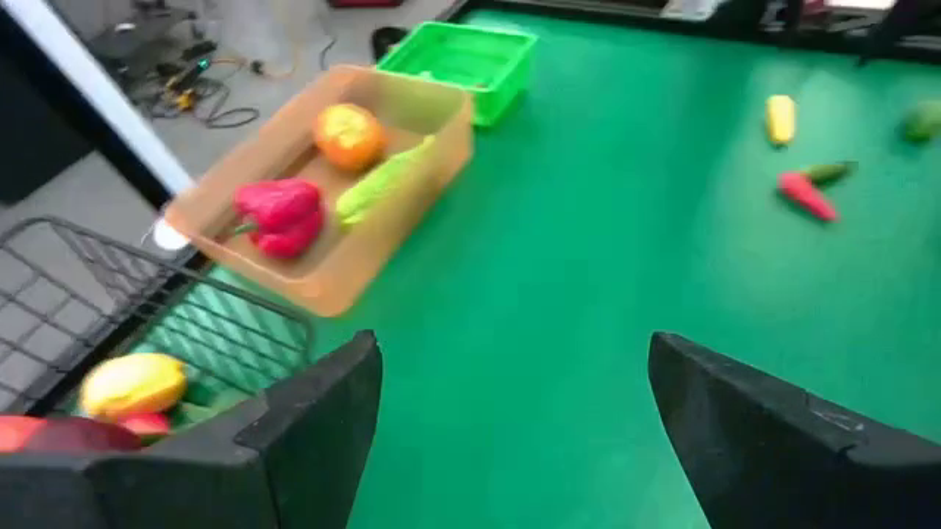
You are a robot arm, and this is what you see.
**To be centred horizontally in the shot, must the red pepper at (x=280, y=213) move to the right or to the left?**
right

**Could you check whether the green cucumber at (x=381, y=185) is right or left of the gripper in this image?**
left

